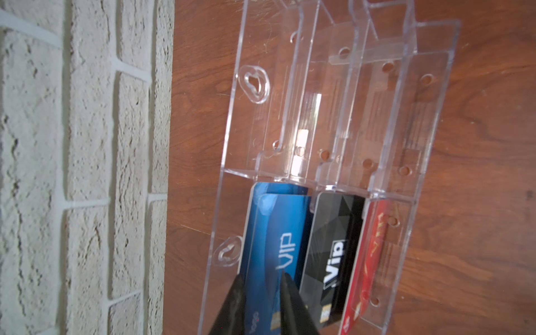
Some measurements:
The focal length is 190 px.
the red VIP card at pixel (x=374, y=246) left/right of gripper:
right
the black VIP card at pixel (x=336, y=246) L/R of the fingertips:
right
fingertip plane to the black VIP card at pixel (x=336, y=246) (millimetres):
19
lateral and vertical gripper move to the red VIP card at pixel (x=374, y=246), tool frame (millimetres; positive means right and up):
(86, -25)
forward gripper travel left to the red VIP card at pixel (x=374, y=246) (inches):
1.7
